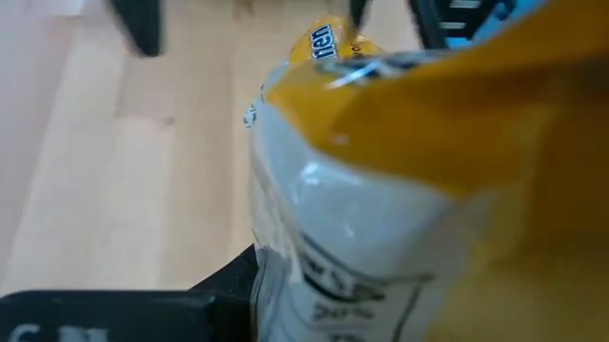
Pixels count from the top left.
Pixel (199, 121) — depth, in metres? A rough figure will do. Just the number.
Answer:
0.25
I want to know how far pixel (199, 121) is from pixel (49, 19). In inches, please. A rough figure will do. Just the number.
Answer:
7
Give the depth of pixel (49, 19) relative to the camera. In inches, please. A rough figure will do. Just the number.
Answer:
11
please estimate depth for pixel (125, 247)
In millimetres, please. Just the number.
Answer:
206
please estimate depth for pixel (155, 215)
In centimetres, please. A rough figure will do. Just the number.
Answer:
22
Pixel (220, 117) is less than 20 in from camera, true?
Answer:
Yep
